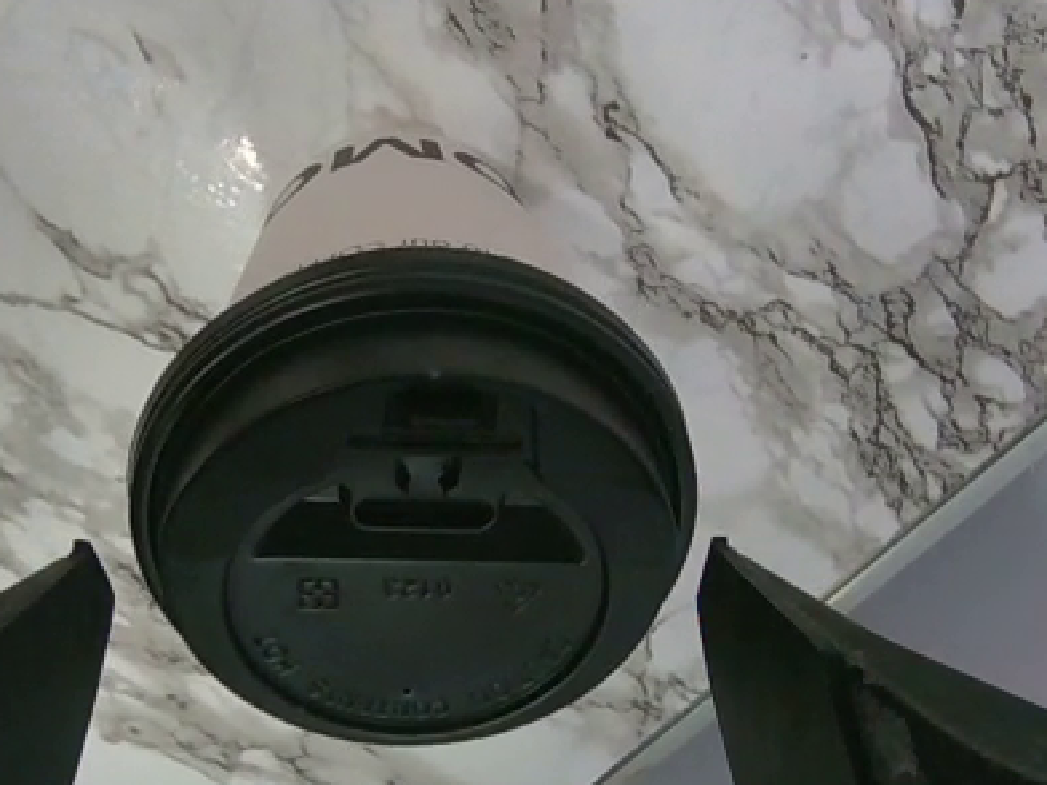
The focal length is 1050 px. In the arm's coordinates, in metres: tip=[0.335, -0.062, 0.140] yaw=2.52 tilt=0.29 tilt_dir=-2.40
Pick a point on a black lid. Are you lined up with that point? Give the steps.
Black lid: pixel (415, 489)
Going straight down, the gripper lands at: (397, 538)
Error right in the image: about 0.003 m
Error up in the image: about 0.008 m
Image right, in the arm's axes = (cos(yaw), sin(yaw)) = (cos(2.52), sin(2.52)) = (-0.813, 0.582)
Image up, in the arm's axes = (-sin(yaw), cos(yaw)) = (-0.582, -0.813)
Move = error right * image right + error up * image up = 0.003 * (-0.813, 0.582) + 0.008 * (-0.582, -0.813) = (-0.007, -0.005) m
Goal = tip + move = (0.335, -0.062) + (-0.007, -0.005) = (0.328, -0.067) m
Distance to move = sqrt((-0.007)^2 + (-0.005)^2) = 0.009 m
Lined up (within 0.02 m)? 0.009 < 0.02, so yes
